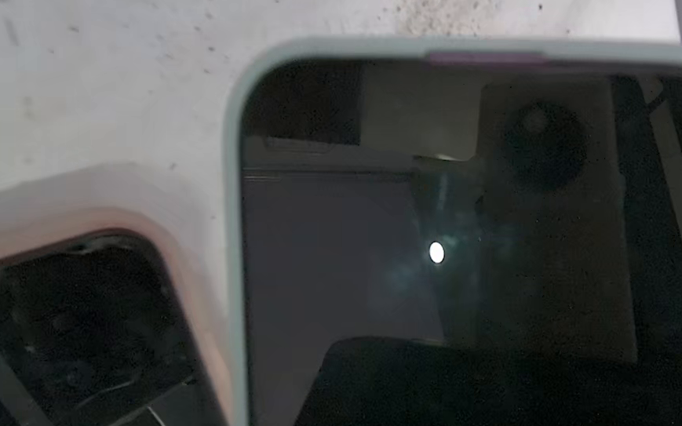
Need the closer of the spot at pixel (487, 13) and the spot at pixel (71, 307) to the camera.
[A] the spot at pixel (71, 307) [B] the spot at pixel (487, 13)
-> [A] the spot at pixel (71, 307)
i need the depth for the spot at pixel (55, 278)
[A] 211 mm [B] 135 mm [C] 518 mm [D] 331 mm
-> [B] 135 mm
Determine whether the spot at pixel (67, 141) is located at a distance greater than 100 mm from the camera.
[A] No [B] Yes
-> [B] Yes
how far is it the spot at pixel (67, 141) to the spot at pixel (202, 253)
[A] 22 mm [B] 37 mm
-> [B] 37 mm
